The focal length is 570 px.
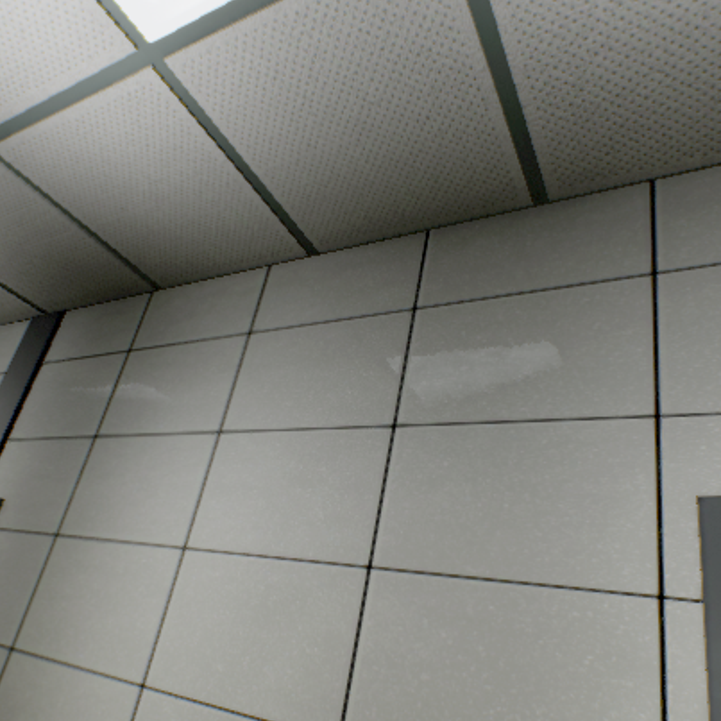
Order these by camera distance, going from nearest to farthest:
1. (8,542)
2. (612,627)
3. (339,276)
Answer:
(612,627)
(339,276)
(8,542)

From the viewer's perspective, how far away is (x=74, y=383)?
3.11 m

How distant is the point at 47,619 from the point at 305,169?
6.89 feet

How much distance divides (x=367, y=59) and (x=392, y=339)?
90cm

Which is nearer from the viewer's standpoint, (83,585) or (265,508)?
(265,508)

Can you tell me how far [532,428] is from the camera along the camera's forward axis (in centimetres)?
172

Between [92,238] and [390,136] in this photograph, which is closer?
[390,136]

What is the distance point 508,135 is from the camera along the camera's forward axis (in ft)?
6.32

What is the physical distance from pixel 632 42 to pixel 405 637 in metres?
1.75

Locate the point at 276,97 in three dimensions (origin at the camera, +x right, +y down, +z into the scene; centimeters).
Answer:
(-27, -85, 197)

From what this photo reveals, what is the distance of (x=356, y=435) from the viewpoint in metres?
2.03

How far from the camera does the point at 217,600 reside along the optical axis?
1947 mm

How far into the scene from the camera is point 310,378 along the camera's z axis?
228cm

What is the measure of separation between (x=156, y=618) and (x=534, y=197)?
2.07 meters

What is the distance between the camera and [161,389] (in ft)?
8.91

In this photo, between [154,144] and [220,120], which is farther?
[154,144]

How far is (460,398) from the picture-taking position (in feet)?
6.24

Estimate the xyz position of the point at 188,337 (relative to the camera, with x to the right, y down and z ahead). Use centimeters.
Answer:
(-84, -10, 282)

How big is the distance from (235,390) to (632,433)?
1.57m

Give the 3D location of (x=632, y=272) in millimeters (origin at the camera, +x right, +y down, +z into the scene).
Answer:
(860, -269, 1841)

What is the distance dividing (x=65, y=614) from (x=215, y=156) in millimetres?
1921

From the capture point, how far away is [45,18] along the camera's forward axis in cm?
189

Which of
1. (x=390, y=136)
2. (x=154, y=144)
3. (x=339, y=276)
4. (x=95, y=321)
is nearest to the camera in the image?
(x=390, y=136)
